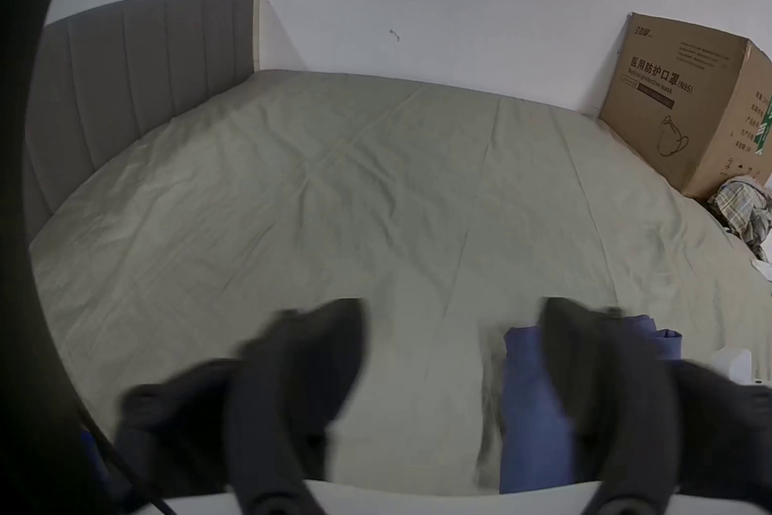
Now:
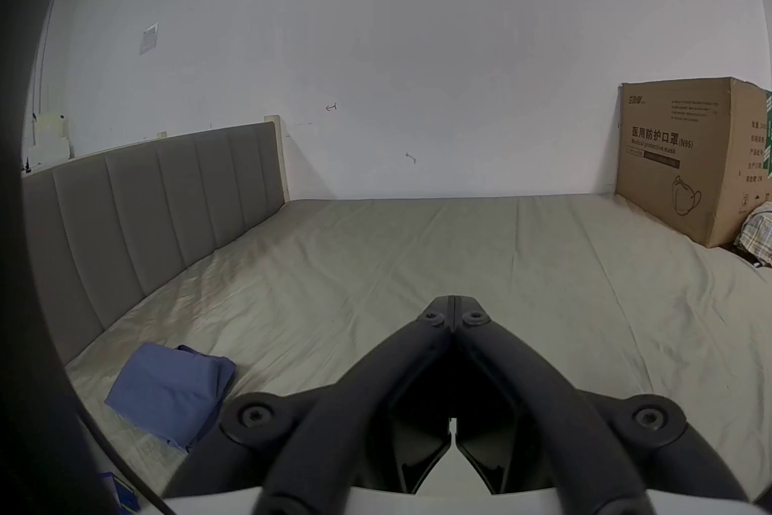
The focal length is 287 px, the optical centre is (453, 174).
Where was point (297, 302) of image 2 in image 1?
[248, 164]
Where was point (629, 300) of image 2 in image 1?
[602, 216]
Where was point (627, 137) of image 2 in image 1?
[624, 66]
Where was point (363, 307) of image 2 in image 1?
[318, 173]
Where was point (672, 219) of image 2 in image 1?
[652, 156]
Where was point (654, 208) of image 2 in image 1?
[636, 141]
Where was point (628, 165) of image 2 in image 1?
[619, 93]
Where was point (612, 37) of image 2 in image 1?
out of view
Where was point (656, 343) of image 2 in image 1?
[626, 267]
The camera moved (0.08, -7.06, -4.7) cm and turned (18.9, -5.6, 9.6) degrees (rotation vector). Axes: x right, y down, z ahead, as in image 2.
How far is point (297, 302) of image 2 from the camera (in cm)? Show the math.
In image 1: (248, 164)
Lens distortion: too large to triangulate
Estimated depth ≈ 48.0 cm
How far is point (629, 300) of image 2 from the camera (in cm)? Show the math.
In image 1: (602, 216)
Lens distortion: too large to triangulate
Estimated depth ≈ 46.3 cm
